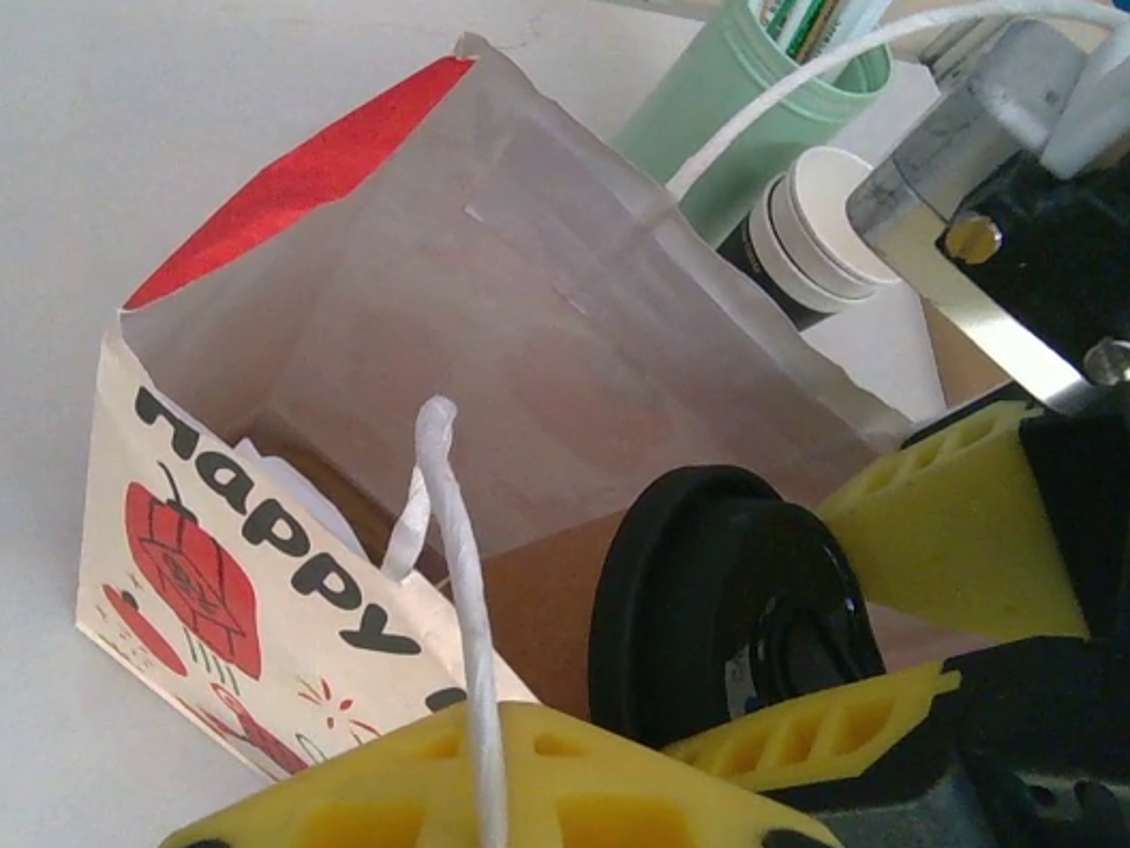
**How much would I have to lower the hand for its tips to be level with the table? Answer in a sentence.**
The drop is 297 millimeters.

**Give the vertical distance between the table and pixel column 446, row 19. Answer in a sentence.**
It's 0 millimeters up.

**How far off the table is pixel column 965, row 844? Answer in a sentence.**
It's 313 millimeters up.

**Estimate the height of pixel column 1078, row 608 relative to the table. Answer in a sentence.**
Its height is 279 millimeters.

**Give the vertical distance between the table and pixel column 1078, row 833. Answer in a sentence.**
It's 321 millimeters up.

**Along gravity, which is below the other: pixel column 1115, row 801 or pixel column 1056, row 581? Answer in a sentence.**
It's pixel column 1056, row 581.

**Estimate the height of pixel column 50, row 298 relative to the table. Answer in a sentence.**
Its height is 0 millimeters.

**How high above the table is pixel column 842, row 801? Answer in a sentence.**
It's 299 millimeters up.

